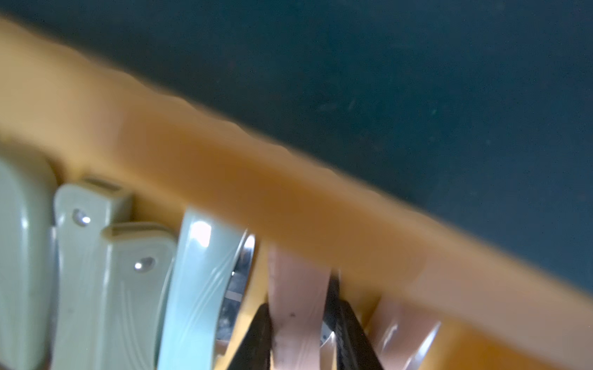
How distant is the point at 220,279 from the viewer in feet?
0.26

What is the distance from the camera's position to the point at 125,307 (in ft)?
0.24

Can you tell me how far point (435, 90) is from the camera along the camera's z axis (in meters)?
0.08

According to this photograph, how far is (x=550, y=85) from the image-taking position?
3.06 inches

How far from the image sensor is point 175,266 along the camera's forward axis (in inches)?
3.04

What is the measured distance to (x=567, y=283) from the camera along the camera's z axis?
9.6 cm

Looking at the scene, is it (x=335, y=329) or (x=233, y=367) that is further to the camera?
(x=335, y=329)

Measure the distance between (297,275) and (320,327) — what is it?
2.0 centimetres

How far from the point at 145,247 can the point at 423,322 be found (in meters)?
0.10

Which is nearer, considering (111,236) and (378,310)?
(111,236)

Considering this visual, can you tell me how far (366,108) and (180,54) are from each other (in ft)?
0.21

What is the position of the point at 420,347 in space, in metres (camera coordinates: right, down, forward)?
(0.047, 0.058, 0.091)

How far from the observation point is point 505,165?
85 mm

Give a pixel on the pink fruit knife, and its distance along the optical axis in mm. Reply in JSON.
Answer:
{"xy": [296, 275], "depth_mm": 80}

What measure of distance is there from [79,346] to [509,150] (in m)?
0.16

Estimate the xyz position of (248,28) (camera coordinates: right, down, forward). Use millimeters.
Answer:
(-15, -46, 75)

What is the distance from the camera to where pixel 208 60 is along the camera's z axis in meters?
0.08
